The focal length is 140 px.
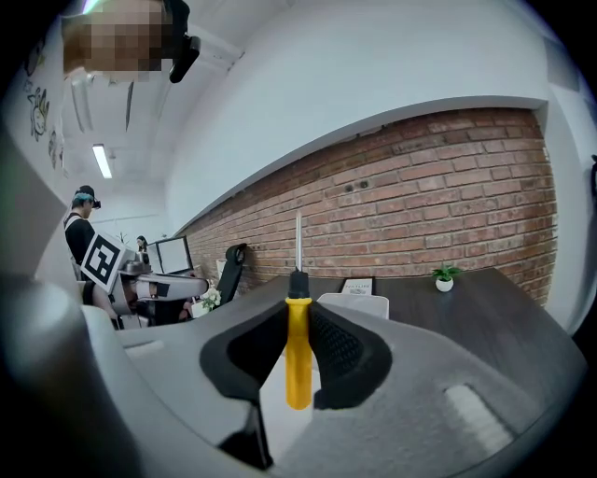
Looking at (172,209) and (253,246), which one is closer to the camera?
(253,246)

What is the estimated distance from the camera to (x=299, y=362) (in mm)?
92

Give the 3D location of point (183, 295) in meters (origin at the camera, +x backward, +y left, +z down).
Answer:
(-0.157, 0.162, 0.088)

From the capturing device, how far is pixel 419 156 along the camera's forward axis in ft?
1.380

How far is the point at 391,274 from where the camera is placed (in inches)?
21.54

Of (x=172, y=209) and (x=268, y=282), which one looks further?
(x=172, y=209)

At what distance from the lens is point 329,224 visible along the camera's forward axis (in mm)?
685

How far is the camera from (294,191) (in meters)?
0.772

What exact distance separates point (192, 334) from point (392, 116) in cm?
108.7

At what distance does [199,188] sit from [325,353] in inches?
64.78

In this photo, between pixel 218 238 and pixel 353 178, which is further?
pixel 218 238

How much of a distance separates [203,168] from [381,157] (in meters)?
1.430

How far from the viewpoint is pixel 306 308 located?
0.102 m

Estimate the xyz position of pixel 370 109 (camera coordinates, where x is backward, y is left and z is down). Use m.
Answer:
(-0.382, -0.262, -0.445)

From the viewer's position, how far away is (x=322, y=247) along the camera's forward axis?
2.379 feet

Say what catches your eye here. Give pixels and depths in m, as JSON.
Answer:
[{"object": "yellow-handled steel screwdriver", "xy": [298, 359], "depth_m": 0.093}]

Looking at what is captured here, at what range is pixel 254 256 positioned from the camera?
105.6 cm

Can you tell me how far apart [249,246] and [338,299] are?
864mm
